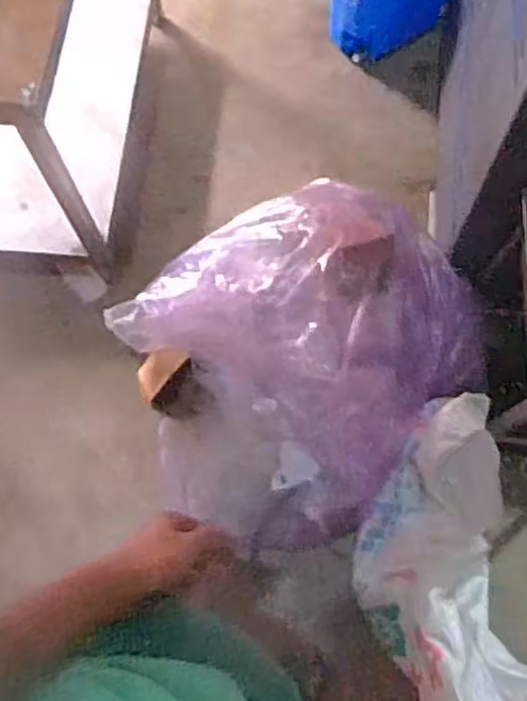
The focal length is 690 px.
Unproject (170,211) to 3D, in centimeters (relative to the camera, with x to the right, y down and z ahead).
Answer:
(-24.6, -37.4, 184.0)

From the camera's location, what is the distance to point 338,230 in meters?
1.433

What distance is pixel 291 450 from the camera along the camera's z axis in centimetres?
138.7

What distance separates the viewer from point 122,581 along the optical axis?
0.575 m

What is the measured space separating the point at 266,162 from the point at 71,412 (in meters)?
0.866

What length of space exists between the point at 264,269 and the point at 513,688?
0.934 metres

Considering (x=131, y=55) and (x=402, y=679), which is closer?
(x=402, y=679)

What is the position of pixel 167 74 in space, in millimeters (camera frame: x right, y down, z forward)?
(-285, -827, 2045)

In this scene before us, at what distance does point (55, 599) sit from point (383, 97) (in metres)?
1.807

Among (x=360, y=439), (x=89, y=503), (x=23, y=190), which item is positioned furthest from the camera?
(x=23, y=190)

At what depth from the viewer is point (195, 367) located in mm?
1426

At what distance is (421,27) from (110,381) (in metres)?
1.300

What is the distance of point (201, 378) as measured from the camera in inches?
56.11

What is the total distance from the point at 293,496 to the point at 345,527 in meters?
0.123

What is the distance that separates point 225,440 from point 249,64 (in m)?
1.184

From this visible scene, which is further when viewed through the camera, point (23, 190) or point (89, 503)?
point (23, 190)

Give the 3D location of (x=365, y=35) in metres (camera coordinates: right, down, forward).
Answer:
(0.299, -0.922, 1.958)

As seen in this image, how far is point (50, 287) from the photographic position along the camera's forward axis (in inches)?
69.94

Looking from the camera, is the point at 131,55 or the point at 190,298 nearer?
the point at 190,298

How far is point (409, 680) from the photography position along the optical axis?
137.9cm

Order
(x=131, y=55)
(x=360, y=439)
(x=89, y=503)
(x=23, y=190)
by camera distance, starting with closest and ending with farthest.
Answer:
(x=360, y=439), (x=89, y=503), (x=23, y=190), (x=131, y=55)

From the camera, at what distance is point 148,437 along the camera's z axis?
161.0 cm

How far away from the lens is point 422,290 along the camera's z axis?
4.731 feet
